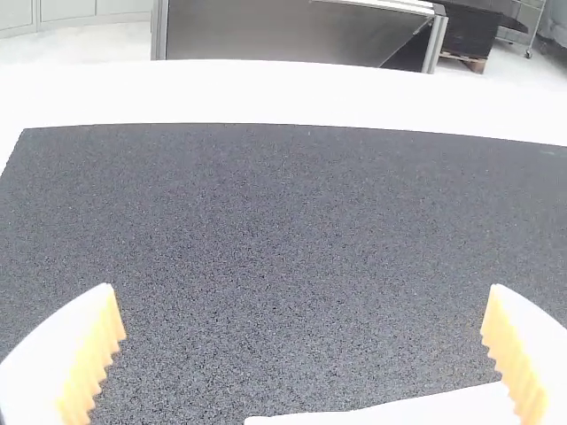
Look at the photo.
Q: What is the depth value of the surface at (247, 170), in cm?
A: 58.8 cm
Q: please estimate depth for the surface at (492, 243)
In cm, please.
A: 56.1 cm
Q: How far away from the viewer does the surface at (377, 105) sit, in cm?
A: 78.5 cm
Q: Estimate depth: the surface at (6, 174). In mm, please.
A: 509 mm
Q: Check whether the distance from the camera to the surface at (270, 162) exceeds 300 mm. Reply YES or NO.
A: YES
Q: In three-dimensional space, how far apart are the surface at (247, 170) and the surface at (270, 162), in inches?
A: 1.3 in
